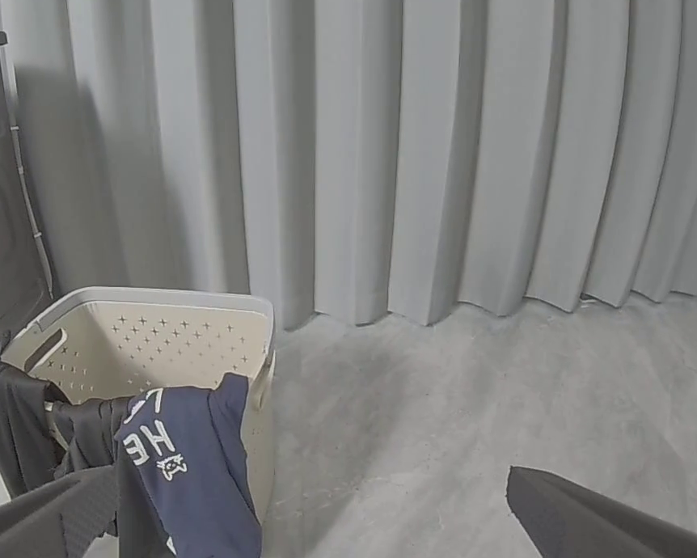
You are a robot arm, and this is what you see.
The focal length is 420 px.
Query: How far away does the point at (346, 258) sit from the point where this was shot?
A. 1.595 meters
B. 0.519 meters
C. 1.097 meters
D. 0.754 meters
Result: C
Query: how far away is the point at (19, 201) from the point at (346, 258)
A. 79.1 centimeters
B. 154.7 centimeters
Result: A
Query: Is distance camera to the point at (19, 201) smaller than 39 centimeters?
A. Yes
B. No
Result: B
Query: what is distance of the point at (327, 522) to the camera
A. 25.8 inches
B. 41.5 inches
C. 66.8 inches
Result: A
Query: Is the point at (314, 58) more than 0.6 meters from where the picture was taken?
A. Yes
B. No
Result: A
